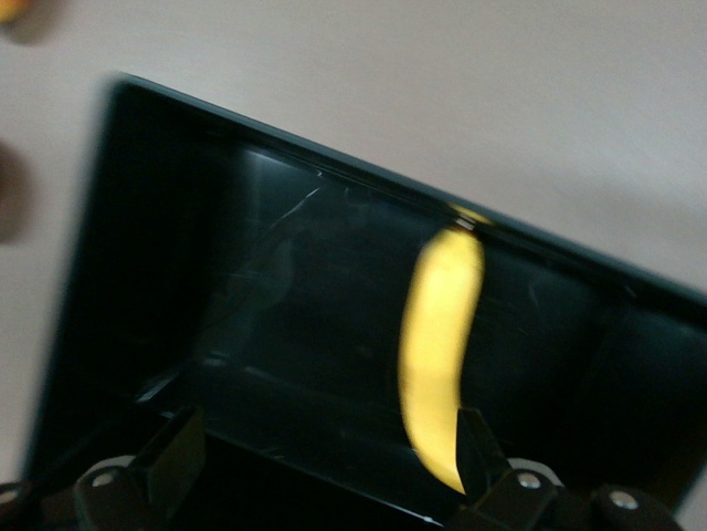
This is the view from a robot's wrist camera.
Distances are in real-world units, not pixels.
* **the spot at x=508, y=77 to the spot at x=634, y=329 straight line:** 18 centimetres.
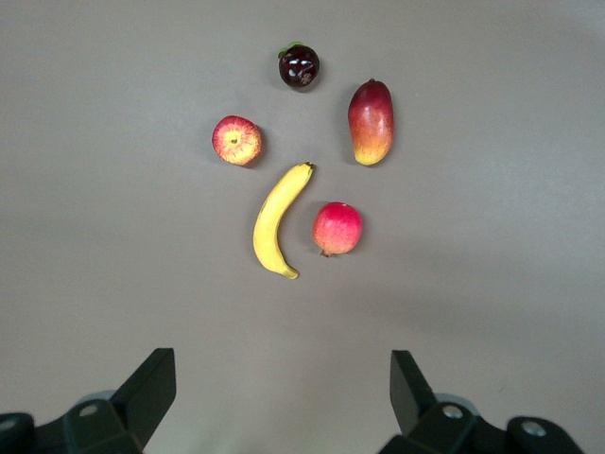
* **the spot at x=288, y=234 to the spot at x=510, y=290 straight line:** 38 centimetres.
